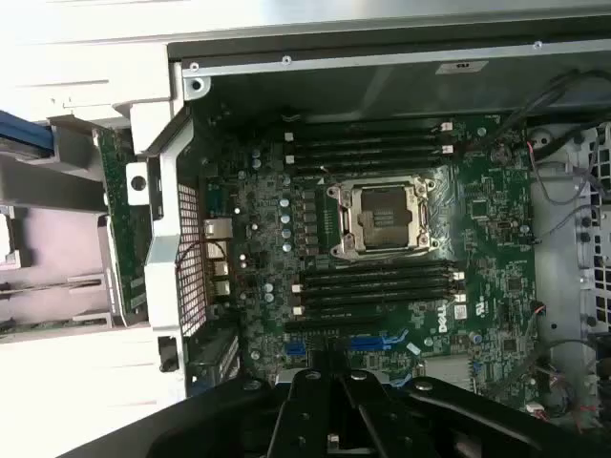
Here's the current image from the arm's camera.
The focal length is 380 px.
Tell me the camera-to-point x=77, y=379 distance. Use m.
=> Relative to the camera, point x=77, y=379 sits at a depth of 0.373 metres.
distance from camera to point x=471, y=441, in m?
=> Relative to the camera, point x=471, y=441 sits at a depth of 0.090 metres.
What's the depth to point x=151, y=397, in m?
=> The camera is separated from point x=151, y=397 by 0.373 metres.
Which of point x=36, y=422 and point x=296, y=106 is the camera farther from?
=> Comparing point x=36, y=422 with point x=296, y=106, the object at greater depth is point x=36, y=422.
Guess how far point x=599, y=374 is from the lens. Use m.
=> The camera is separated from point x=599, y=374 by 0.331 metres.
